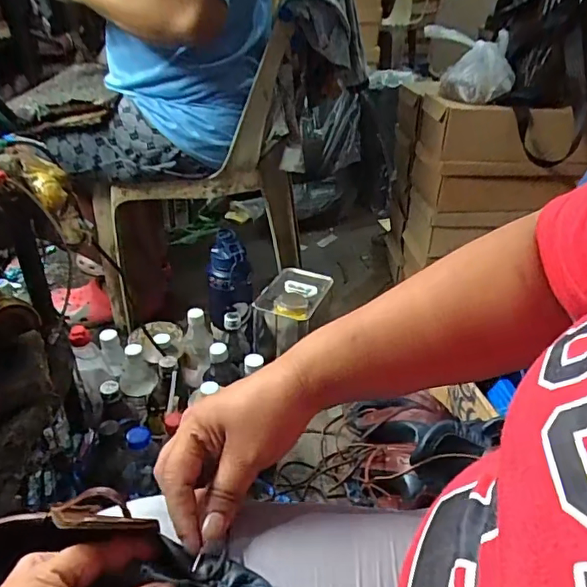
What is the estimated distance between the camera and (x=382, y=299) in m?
0.35

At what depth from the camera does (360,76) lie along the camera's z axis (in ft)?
3.32

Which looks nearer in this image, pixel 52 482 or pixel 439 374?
pixel 439 374

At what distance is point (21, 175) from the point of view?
551mm

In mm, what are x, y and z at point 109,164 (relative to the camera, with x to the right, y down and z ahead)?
(-327, -229, 919)

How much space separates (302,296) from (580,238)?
2.230 ft

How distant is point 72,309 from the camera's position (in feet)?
3.91

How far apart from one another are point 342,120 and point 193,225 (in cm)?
57.2

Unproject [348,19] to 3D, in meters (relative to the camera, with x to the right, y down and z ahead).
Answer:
(0.093, -0.462, 0.873)

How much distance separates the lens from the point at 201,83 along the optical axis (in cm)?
86.4

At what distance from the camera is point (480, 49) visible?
1.05m

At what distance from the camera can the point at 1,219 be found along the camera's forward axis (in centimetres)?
49.8

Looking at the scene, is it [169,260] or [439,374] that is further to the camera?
[169,260]

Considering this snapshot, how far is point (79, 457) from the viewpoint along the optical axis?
82.8 centimetres

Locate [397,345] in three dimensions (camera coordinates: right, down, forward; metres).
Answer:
(0.068, 0.034, 0.337)

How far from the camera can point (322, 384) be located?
0.33 metres

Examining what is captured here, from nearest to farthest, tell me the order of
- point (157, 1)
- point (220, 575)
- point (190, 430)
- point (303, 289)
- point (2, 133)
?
point (220, 575) → point (190, 430) → point (2, 133) → point (157, 1) → point (303, 289)

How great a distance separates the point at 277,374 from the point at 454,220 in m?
0.84

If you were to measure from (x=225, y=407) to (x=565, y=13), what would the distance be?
1024mm

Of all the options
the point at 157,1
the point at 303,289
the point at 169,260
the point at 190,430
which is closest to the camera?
the point at 190,430

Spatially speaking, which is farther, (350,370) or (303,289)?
(303,289)

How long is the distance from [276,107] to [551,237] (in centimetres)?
72.5

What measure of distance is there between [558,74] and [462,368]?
36.01 inches
